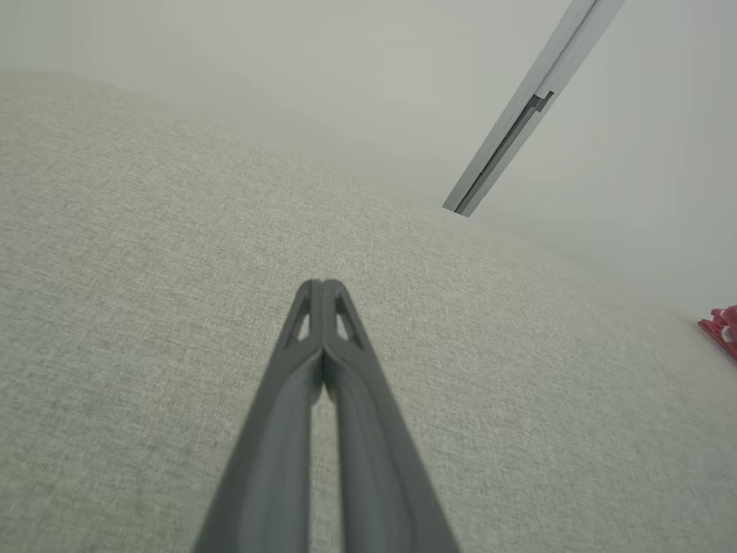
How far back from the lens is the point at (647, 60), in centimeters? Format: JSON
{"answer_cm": 60.4}

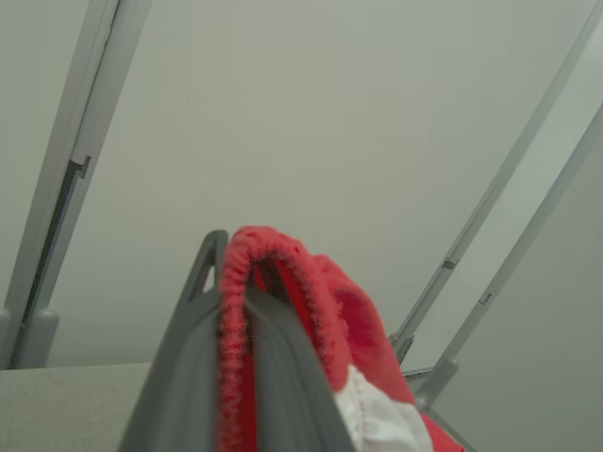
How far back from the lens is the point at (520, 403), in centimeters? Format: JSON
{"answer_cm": 104.2}

